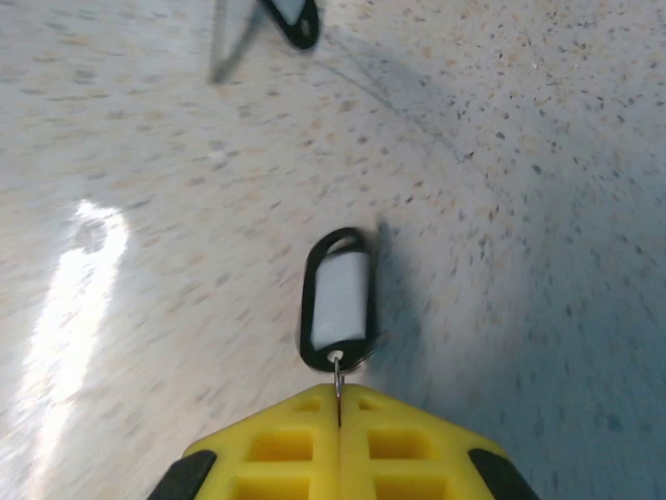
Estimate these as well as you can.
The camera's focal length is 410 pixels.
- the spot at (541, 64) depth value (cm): 16.3
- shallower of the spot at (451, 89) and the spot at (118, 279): spot at (118, 279)
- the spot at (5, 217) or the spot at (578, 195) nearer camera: spot at (5, 217)
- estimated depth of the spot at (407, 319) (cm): 14.1
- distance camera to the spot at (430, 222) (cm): 14.7
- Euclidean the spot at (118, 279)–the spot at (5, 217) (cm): 4.2
